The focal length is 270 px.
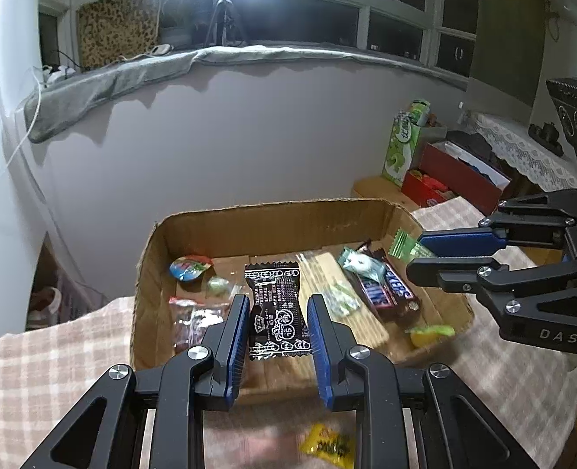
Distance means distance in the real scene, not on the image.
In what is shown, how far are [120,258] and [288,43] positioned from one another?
4.241ft

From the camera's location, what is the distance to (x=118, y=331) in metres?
0.206

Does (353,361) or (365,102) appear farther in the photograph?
(365,102)

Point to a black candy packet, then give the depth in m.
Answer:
(277,312), 0.119 m

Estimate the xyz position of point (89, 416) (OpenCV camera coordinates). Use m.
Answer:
(-0.054, 0.050, 0.044)

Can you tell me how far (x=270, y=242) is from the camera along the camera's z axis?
284 mm

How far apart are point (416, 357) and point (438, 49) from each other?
7.486 ft

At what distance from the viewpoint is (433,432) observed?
0.048 meters

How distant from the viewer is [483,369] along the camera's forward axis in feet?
0.627

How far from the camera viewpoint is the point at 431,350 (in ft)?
0.544

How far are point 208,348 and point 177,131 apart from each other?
572 millimetres

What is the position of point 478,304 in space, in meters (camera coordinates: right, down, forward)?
(0.229, 0.084, 0.252)

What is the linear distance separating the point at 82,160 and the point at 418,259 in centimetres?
64.4

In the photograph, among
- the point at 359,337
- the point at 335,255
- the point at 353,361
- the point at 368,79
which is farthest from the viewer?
the point at 368,79

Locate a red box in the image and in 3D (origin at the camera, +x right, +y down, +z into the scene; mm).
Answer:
(457, 171), at (545, -200, 714)

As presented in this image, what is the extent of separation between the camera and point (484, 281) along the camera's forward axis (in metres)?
0.100

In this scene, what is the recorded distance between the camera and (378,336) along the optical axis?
0.619 ft

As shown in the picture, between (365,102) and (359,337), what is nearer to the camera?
(359,337)

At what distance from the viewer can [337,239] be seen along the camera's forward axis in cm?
30.1

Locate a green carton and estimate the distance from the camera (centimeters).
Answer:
[403, 145], 82.6 centimeters

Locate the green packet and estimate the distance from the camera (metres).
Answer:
[407, 245], 0.154 metres

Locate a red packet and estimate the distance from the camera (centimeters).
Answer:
[193, 318], 19.4 centimeters

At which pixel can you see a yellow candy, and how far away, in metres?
(327, 444), 0.147 metres
